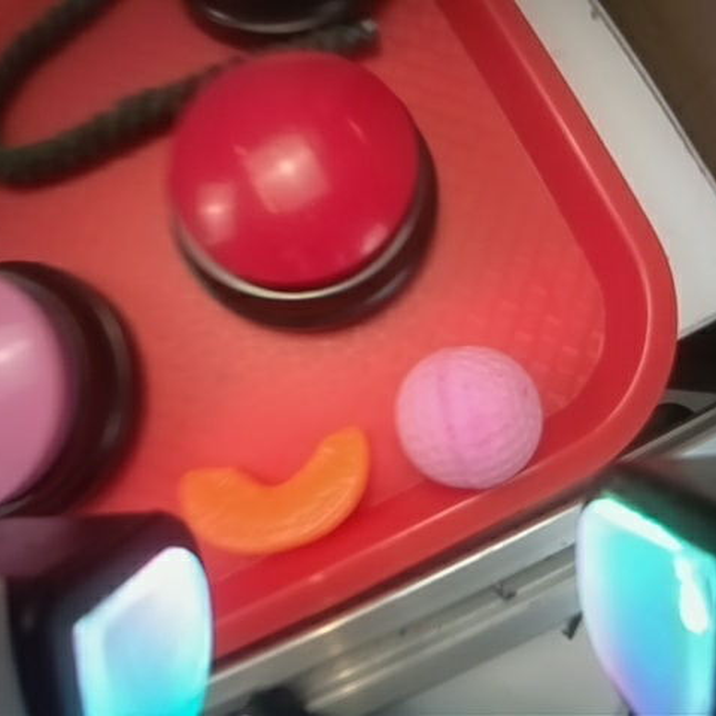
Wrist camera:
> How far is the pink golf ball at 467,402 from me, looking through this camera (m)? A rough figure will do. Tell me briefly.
Roughly 0.13 meters.
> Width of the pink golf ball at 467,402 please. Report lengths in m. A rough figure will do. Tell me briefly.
About 0.04 meters, judging by the image.
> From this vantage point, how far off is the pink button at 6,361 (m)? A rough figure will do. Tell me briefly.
About 0.13 meters.
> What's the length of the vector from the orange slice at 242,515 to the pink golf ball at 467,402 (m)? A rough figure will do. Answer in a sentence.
They're about 0.08 meters apart.
